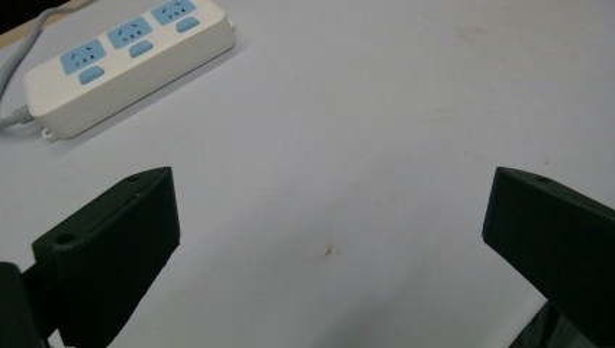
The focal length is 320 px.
[request] Does the power strip at <126, 61> sit beyond the 0.5 m mark from the camera?
[reply] No.
[request] How much is the distance from the surface at <150, 195> to the surface at <534, 57>? Measure in m.
[reply] Just about 0.257 m.
[request] Depth estimate for the surface at <280, 83>, please. Measure in m.
[reply] Somewhere near 0.243 m.
[request] distance camera the surface at <427, 270>
Measure in m.
[reply] About 0.154 m from the camera.
[request] how far away is the surface at <427, 270> from the power strip at <126, 61>
Measure in m.
[reply] 0.256 m
[request] Range to the surface at <554, 21>? Measure in m.
[reply] The depth is 0.234 m.
[request] is the surface at <376, 216> closer than 0.11 m to the camera
[reply] No.
[request] If you measured from the camera, how much farther would the surface at <35, 74> be than the surface at <534, 57>? Measure in m.
[reply] Looks like 0.035 m.
